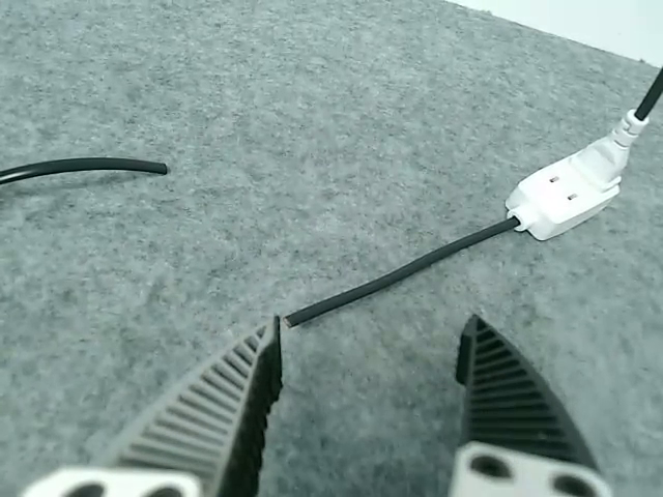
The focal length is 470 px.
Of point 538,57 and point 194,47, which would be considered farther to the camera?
point 538,57

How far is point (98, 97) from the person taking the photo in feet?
0.76

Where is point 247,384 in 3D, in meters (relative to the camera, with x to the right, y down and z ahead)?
(-0.016, 0.026, 0.090)

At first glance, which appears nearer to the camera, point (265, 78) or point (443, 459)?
point (443, 459)

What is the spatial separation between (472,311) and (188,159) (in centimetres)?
14.4

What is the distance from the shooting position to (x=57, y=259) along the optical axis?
0.578 ft

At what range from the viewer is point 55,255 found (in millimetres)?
177

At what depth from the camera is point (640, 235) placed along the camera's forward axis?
9.64 inches

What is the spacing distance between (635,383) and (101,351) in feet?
0.68

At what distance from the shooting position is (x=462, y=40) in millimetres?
325

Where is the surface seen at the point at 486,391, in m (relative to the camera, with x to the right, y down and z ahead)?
(0.030, 0.027, 0.090)

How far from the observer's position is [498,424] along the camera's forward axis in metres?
0.08

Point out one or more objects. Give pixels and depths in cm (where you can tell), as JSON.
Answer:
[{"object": "white plug", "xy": [625, 132], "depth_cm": 20.7}, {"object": "black cord", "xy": [399, 273]}]

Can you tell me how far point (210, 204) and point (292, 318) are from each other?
0.07 meters

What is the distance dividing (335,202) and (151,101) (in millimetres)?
107

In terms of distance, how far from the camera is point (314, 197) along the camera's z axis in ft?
0.71

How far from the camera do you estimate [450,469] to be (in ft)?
0.52

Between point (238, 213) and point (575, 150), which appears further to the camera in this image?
point (575, 150)
